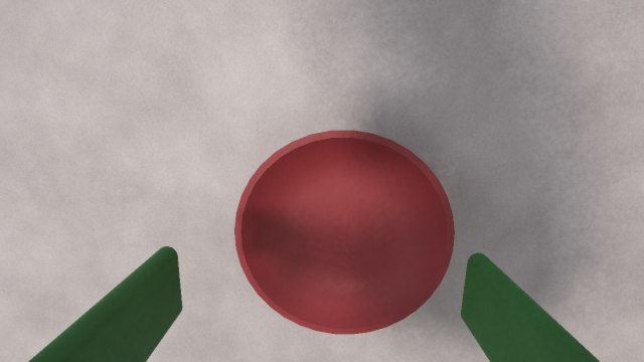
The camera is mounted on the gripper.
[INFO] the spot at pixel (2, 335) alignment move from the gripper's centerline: left by 18.6 cm, then down by 7.9 cm
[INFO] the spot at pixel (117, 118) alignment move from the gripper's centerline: left by 9.8 cm, then up by 4.5 cm
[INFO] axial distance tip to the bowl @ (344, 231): 6.0 cm
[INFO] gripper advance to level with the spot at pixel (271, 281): 5.3 cm
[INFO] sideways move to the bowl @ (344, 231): right by 1.0 cm
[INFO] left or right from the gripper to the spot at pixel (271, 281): left
